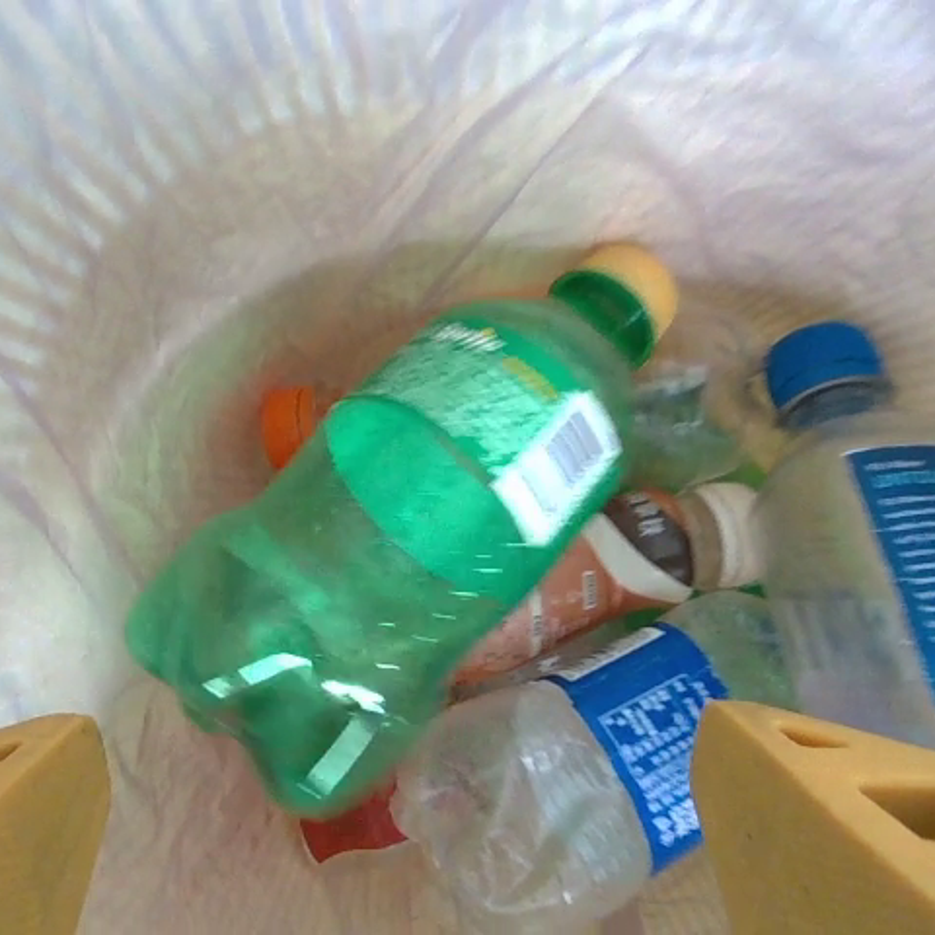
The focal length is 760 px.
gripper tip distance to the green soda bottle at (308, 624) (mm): 49
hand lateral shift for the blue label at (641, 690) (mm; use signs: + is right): 64
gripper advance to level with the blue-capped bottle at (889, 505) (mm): 83
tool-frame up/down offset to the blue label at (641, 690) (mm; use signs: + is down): 65
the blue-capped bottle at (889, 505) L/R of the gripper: right
